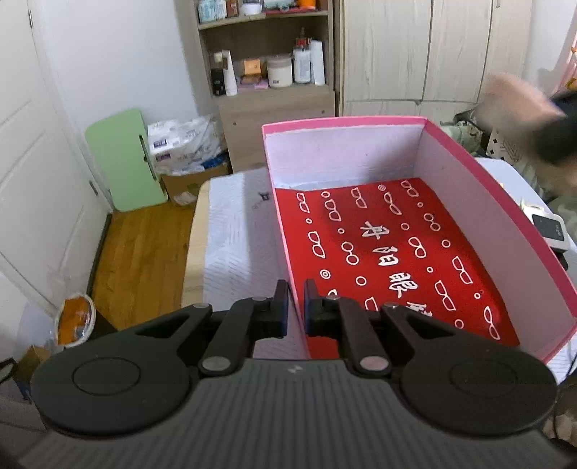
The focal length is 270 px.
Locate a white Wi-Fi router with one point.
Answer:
(550, 229)

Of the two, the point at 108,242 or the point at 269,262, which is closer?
the point at 269,262

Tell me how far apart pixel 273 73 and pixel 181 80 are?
1.606 ft

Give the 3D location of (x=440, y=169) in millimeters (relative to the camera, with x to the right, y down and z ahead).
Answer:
(171, -62, 277)

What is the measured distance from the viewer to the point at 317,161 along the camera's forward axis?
29.4cm

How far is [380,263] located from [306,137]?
14.8cm

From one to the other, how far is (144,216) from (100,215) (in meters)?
0.290

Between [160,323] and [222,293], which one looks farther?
[222,293]

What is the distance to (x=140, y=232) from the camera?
1.291 metres

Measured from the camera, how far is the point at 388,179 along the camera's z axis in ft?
1.073

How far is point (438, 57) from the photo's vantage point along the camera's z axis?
0.837m

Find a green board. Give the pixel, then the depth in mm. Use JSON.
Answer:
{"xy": [124, 159], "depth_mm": 1215}

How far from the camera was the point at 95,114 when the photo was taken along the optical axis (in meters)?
1.041

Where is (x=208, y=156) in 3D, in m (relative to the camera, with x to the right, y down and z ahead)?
(-0.399, -0.310, 1.197)

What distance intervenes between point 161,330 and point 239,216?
25.7 centimetres

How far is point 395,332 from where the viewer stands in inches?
2.92

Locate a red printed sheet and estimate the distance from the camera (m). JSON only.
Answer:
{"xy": [389, 253], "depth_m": 0.244}

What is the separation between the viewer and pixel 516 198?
342 mm

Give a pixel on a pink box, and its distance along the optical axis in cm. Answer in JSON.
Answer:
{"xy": [342, 121], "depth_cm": 26.9}

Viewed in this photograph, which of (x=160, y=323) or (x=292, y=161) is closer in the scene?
(x=160, y=323)

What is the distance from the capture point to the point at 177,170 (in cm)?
119.2
